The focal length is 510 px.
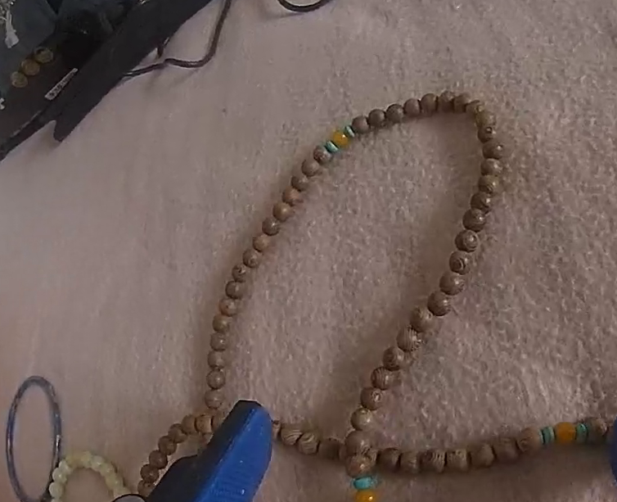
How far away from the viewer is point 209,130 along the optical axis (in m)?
0.235

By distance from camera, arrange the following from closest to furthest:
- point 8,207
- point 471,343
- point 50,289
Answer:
point 471,343 → point 50,289 → point 8,207

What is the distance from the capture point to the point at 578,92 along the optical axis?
141mm

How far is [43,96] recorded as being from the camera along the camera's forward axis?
0.353m

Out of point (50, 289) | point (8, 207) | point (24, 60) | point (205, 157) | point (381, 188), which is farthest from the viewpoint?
point (8, 207)

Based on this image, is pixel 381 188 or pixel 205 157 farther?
pixel 205 157

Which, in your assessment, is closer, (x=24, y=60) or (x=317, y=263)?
(x=317, y=263)

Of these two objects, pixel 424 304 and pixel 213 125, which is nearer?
pixel 424 304

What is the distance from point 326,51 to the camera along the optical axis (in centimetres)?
21.2

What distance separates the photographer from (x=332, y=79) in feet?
0.665

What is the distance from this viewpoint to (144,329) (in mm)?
204

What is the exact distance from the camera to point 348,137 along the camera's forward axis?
0.181 metres

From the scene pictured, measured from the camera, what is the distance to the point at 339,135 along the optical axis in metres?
0.181

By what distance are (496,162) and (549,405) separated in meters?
0.074

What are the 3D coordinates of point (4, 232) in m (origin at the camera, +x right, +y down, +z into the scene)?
(-0.244, -0.016, 0.346)

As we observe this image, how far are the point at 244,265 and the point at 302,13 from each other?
0.139 m

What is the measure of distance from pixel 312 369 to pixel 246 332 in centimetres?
3.0

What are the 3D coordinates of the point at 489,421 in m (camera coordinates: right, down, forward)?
(0.045, 0.044, 0.117)

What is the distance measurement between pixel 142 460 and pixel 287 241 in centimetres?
10.2

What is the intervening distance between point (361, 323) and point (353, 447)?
0.037m

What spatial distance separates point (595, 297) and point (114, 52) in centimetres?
32.0

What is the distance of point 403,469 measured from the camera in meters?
0.124

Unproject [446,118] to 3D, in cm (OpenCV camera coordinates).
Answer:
(4.6, -4.6, 16.3)
